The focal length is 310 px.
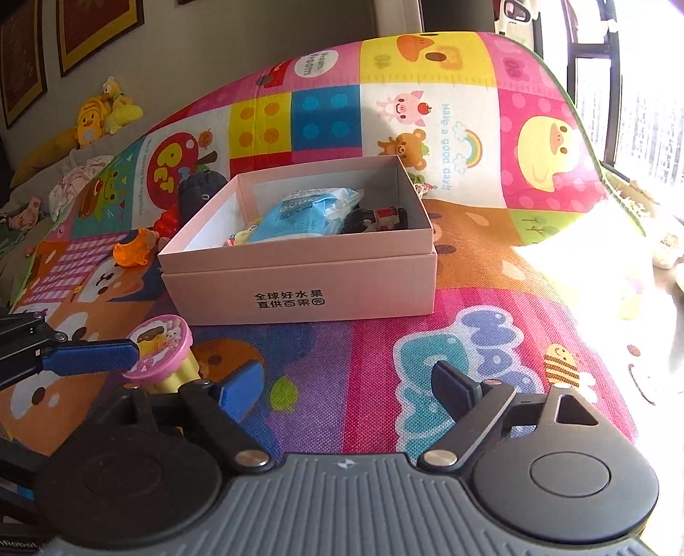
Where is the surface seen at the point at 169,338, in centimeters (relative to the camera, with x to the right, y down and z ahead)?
(-10.6, 2.9, 16.8)

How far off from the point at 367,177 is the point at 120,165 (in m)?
0.470

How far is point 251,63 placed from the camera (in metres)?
0.998

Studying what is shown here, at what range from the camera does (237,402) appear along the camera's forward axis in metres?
0.105

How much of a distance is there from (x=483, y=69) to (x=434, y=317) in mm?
386

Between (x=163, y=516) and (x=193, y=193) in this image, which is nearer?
(x=163, y=516)

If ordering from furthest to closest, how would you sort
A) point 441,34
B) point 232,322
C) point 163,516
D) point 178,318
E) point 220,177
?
point 441,34
point 220,177
point 232,322
point 178,318
point 163,516

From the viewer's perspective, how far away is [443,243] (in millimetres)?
293

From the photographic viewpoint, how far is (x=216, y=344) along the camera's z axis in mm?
222

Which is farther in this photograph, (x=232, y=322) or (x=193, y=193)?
(x=193, y=193)

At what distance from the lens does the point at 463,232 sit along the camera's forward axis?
1.037 ft

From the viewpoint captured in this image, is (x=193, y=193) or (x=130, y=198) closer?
(x=193, y=193)

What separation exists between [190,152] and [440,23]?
0.757 m

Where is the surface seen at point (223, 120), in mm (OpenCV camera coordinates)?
(-187, -258, 414)

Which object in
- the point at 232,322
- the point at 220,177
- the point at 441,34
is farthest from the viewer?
the point at 441,34

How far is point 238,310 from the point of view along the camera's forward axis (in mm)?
224

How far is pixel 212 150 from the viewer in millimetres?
423

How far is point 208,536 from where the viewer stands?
3.5 centimetres

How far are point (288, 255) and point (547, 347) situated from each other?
0.605 ft

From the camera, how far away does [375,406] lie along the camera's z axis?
0.560 ft

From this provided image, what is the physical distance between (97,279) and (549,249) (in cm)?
57.6

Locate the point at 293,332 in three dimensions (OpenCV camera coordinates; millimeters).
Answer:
(-37, 31, 225)

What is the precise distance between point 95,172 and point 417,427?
1346mm
